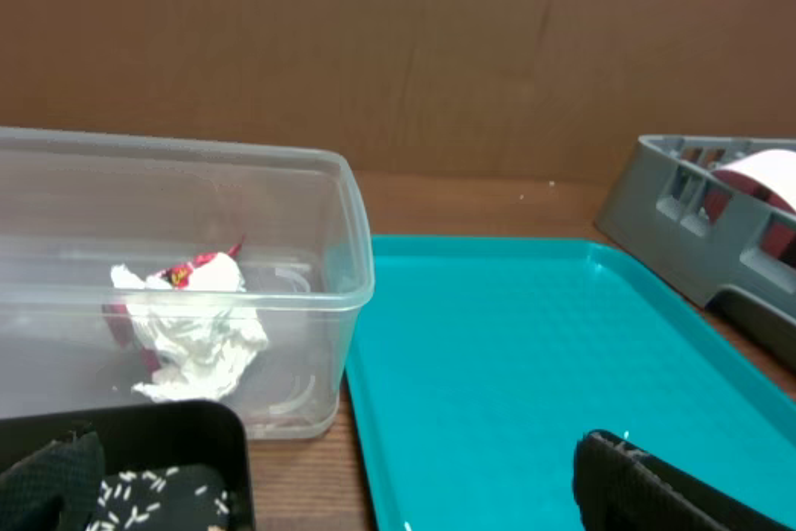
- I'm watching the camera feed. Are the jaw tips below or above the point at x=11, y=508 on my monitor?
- The jaw tips appear above the point at x=11, y=508 in the shot.
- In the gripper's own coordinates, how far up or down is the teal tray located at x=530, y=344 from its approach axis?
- You'd move 0.139 metres down.
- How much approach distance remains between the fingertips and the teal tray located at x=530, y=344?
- I'd say 0.242 metres.
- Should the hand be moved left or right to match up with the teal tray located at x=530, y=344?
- For the teal tray located at x=530, y=344, it's right.
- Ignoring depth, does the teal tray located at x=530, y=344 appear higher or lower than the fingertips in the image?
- In the image, the teal tray located at x=530, y=344 appears higher than the fingertips.
